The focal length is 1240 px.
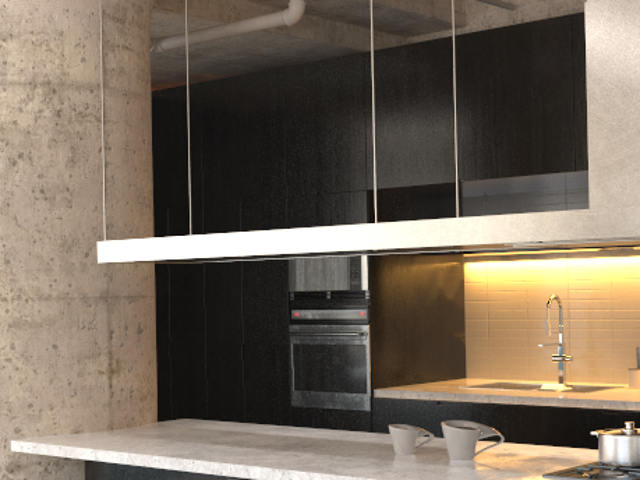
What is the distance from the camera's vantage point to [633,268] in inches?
295

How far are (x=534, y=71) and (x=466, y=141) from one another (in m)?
0.58

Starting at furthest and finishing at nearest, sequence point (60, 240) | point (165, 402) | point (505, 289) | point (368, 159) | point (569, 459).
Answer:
point (165, 402), point (505, 289), point (368, 159), point (60, 240), point (569, 459)

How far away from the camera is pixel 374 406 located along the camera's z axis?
7514 millimetres

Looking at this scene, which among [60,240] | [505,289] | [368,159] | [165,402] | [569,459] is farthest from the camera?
[165,402]

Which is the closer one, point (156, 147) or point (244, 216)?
point (244, 216)

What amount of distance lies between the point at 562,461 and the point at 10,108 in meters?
2.86

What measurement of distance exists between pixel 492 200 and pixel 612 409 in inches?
83.1

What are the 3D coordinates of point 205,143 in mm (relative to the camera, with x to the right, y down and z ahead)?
(-784, -665, 8555)

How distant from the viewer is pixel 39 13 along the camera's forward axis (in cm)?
553

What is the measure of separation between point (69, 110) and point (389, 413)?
2920 mm

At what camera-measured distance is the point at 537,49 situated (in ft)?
22.3

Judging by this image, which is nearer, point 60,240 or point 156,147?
point 60,240

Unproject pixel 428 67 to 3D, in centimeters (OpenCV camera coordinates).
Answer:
(64, -101, 729)

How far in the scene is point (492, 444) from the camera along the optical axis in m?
4.77

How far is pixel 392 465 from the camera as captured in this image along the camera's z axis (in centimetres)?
427

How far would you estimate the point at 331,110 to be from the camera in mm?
7790

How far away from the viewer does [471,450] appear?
4342mm

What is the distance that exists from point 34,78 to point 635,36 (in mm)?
2857

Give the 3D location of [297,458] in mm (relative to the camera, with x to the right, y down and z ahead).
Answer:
(-81, 800, 4511)

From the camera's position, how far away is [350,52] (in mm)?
8364

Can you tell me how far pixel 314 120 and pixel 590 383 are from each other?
7.86ft
